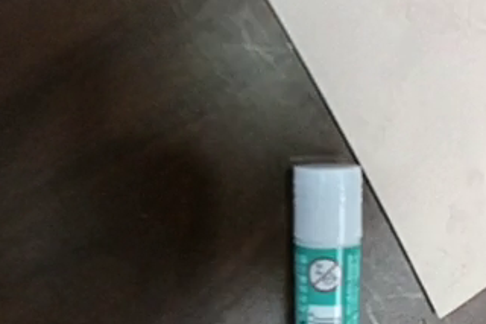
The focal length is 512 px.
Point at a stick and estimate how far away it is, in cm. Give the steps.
Location: (327, 314)
Endpoints: (295, 295), (359, 295)
Size in pixels = 359 - 295 = 64 px
True size ≈ 1.9 cm
Distance from the camera = focal length · true size / size in pixels = 512 · 1.9 / 64 = 15.2 cm
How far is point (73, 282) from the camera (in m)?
0.153
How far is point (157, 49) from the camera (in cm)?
15.1
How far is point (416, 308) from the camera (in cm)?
16.3
